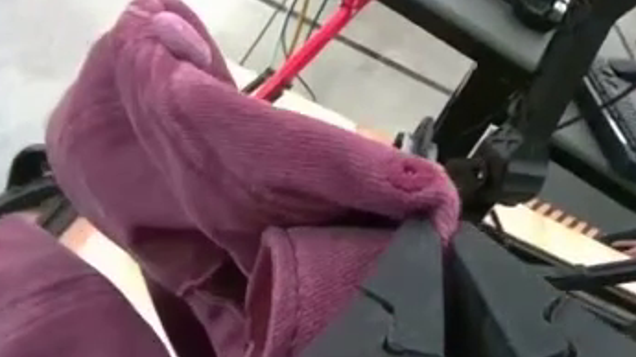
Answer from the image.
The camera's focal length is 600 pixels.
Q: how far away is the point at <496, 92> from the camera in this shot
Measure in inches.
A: ~38.0 in
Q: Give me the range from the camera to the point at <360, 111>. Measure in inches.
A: ~96.5 in
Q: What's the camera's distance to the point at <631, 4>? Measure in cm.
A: ~53.7 cm
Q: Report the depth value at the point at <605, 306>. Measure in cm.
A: ~74.2 cm
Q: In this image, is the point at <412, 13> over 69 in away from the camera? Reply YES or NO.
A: NO
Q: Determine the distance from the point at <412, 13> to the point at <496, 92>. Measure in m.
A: ~0.194 m
